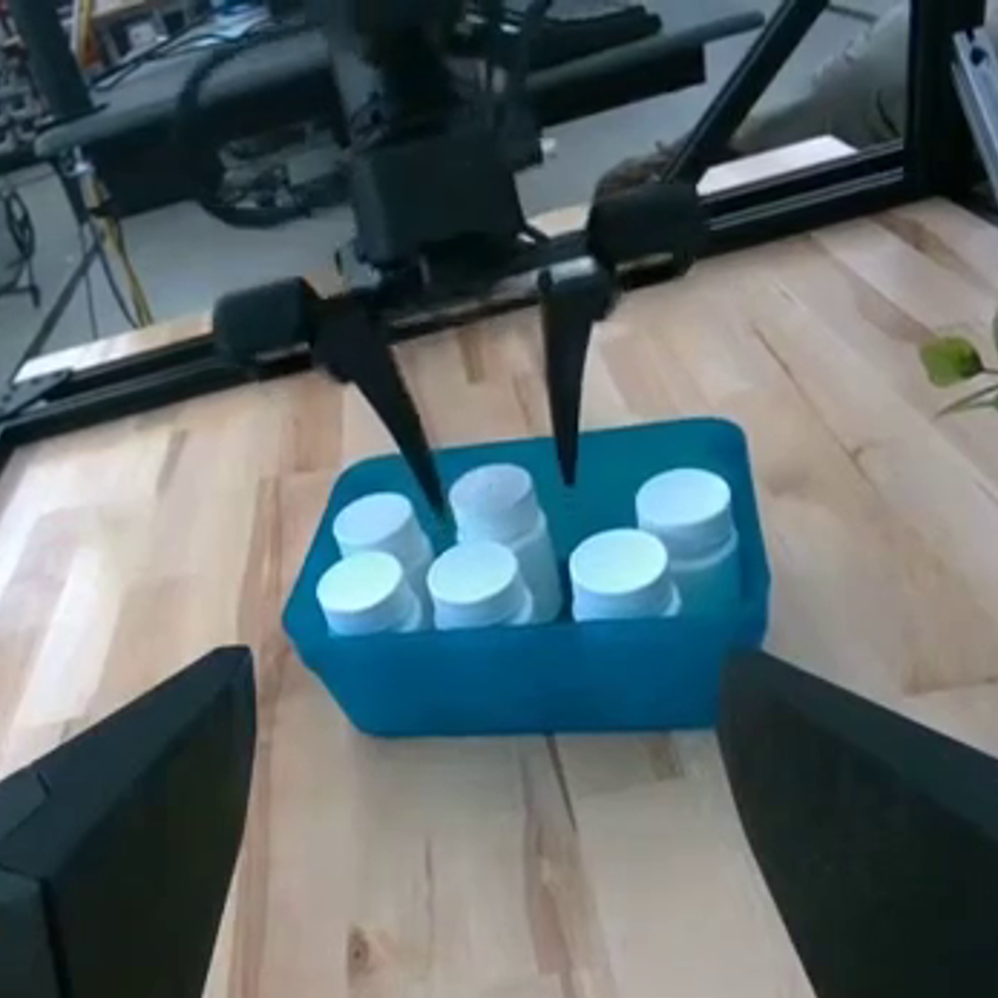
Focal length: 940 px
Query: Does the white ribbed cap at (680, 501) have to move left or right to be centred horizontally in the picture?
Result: Left.
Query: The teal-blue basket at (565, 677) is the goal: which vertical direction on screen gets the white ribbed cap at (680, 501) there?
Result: Down.
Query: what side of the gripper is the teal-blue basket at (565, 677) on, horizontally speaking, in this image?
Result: Right.
